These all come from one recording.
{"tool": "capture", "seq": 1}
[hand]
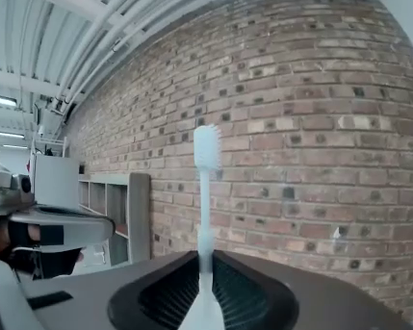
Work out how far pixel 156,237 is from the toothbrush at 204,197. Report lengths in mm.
749 mm.
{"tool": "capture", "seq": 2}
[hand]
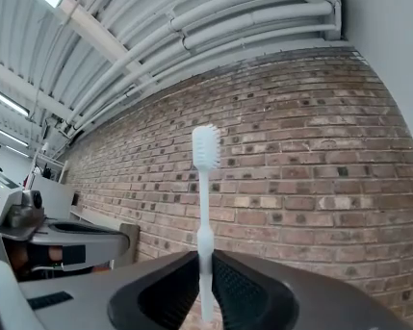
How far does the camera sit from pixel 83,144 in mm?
2049 mm.
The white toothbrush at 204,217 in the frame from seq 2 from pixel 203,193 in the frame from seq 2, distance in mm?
18 mm.
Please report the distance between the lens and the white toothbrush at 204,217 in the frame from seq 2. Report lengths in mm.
109 mm.
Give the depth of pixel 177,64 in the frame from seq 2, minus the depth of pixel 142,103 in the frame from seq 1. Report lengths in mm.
141 mm.
